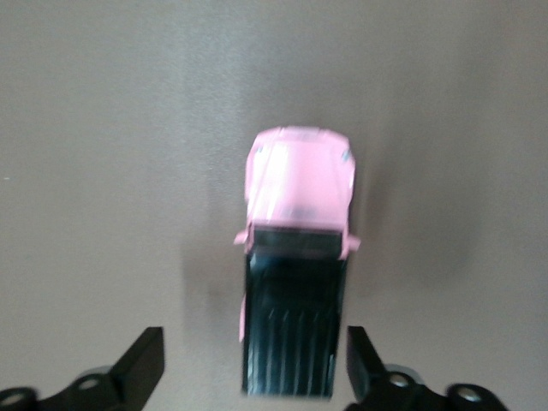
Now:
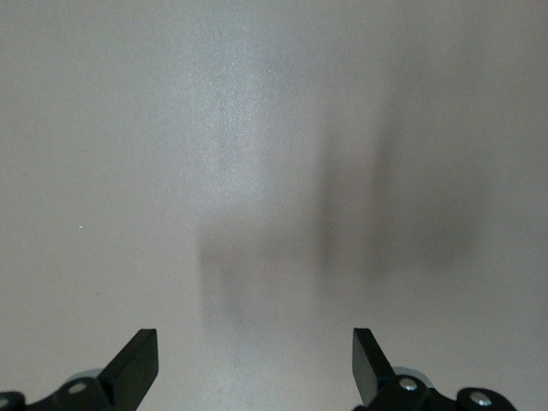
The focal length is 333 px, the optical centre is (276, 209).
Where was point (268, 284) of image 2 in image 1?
[217, 251]
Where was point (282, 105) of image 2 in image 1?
[236, 41]
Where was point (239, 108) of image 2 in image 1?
[185, 42]
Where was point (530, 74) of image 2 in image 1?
[519, 14]
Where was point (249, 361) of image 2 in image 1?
[195, 338]
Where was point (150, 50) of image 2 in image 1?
out of view
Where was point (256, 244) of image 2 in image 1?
[204, 204]
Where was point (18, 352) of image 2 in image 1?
out of view
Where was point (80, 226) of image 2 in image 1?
[1, 177]
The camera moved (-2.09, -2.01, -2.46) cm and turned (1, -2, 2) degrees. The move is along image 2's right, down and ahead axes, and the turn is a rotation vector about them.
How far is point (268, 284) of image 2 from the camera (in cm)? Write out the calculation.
In image 1: (217, 251)
Lens distortion: small
Corrected for the turn = (217, 251) rotated by (-1, 2, -2) degrees = (230, 258)
Parallax in x = 230 - 268 = -38 px
Pixels from centre = 230 - 276 = -46 px
Depth = (focal length * move right - pixels from centre * move ahead) / parallax = (333 * (-2.09) - (-46) * (-2.46)) / (-38) = (-695.97 - 113.16) / (-38) = -809.13 / (-38) = 21.3 cm
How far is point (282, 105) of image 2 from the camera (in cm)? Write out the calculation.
In image 1: (236, 41)
Lens distortion: small
Corrected for the turn = (236, 41) rotated by (-1, 2, -2) degrees = (242, 50)
Parallax in y = 50 - 105 = -55 px
Pixels from centre = 50 - 209 = -159 px
Depth = (focal length * move down - pixels from centre * move ahead) / parallax = (333 * (-2.01) - (-159) * (-2.46)) / (-55) = (-669.33 - 391.14) / (-55) = -1060.47 / (-55) = 19.3 cm
